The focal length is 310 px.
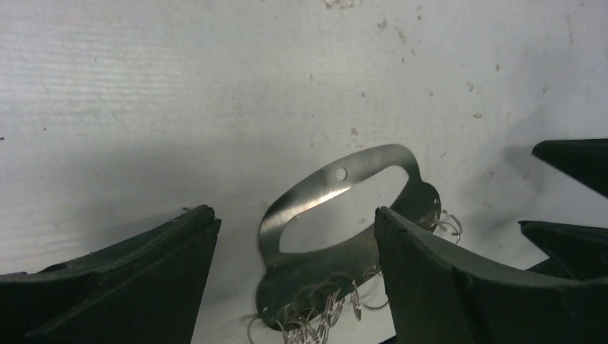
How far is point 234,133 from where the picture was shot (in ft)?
0.504

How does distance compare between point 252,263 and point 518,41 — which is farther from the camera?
point 518,41

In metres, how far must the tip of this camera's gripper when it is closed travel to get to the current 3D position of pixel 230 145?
0.044

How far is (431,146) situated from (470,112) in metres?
0.049

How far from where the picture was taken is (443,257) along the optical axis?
83mm

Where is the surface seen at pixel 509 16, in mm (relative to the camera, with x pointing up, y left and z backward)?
(129, -168, -248)

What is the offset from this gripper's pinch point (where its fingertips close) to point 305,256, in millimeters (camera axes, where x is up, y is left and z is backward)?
(-30, -7, -33)

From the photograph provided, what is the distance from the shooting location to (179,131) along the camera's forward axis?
14.1 centimetres

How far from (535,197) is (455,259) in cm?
29.2

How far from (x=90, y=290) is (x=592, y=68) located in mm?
459

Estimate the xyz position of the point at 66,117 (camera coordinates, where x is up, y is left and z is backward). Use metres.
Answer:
(0.023, 0.093, -0.121)

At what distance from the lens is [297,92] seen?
0.167 m

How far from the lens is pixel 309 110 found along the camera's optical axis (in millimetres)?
172

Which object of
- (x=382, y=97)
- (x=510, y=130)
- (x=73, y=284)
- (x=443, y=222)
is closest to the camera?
(x=73, y=284)

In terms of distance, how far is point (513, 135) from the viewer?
0.885 ft

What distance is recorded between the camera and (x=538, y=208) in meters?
0.307

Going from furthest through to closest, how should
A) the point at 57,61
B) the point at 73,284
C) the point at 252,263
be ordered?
the point at 252,263 → the point at 57,61 → the point at 73,284

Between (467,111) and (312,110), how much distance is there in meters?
0.138

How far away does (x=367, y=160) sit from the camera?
19.5 centimetres

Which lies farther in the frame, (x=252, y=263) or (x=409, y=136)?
(x=409, y=136)

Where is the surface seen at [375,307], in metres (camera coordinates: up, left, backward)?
(-0.091, -0.051, -0.215)

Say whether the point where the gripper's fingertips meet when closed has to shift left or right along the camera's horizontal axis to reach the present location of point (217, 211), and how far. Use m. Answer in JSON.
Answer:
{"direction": "left", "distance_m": 0.037}

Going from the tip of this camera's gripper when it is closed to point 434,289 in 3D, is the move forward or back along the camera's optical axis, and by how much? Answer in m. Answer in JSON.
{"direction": "back", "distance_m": 0.071}

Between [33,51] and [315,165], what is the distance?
131 mm

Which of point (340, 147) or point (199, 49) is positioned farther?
point (340, 147)

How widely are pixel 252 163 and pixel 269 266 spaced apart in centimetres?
5.9

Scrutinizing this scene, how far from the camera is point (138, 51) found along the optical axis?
0.130 m
